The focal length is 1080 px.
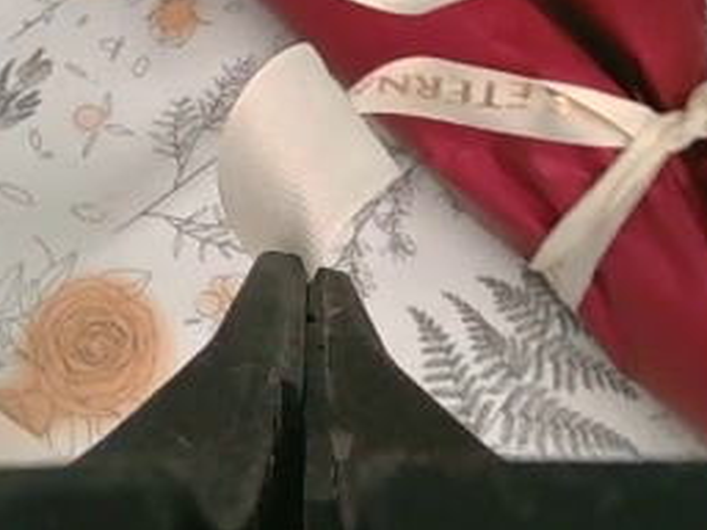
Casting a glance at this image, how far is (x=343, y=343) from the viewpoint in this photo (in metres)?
0.112

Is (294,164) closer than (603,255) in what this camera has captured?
Yes

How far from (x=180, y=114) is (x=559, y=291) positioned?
13.7 cm

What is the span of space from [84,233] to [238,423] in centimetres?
26.9

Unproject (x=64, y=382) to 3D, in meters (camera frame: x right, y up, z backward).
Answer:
(-0.089, -0.036, -0.334)

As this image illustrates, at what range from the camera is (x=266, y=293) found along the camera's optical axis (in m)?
0.131

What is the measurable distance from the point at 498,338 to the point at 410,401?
260mm

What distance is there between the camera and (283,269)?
145mm

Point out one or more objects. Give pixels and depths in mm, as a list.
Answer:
- paper (528,12): 320 mm
- ribbon (307,161): 160 mm

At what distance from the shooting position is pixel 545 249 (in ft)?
1.064

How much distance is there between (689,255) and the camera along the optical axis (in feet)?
0.994

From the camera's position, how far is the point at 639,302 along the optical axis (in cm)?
31.5

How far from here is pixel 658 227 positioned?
30.8 centimetres

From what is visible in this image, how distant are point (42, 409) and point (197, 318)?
54mm

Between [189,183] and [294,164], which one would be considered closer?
[294,164]

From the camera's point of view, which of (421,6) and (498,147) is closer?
(421,6)

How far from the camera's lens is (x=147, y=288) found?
0.345 metres

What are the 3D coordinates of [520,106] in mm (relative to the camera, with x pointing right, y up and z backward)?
(48, 46, -310)
